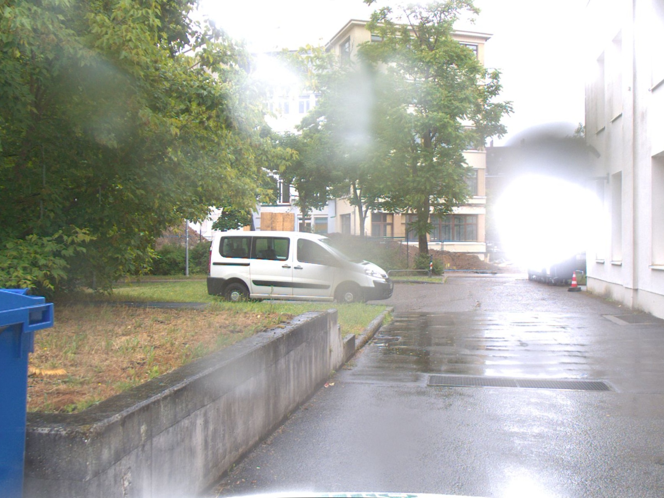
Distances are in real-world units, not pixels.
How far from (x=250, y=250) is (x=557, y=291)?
10.3 meters

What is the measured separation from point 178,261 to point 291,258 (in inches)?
633

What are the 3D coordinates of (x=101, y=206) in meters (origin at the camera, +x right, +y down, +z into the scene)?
(-2.71, -0.48, 7.85)

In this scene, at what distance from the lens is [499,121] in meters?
33.7

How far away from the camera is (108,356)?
4569 millimetres

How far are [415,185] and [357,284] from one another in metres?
15.7

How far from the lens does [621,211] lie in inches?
711

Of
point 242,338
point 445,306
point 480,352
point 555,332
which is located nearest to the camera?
point 242,338

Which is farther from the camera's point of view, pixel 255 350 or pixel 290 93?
pixel 290 93

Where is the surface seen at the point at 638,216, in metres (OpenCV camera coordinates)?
(7.12, -0.71, 15.59)

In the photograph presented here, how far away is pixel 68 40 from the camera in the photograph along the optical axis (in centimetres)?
552

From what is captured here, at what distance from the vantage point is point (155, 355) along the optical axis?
455 cm

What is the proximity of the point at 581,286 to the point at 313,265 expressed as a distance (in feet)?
32.2

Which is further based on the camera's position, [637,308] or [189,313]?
[637,308]

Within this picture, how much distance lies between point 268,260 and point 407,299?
4.46 metres

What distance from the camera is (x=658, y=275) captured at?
14.1m

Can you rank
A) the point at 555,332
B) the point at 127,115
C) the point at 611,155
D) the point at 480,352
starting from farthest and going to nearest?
the point at 611,155 → the point at 555,332 → the point at 480,352 → the point at 127,115

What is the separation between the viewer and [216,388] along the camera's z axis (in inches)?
168

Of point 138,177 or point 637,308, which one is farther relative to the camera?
point 637,308

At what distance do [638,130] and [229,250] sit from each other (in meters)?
10.3

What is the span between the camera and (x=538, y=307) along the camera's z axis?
16.4 metres

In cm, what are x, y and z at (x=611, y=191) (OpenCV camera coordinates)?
(767, -149, 1844)

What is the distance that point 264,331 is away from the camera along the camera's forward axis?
6059mm
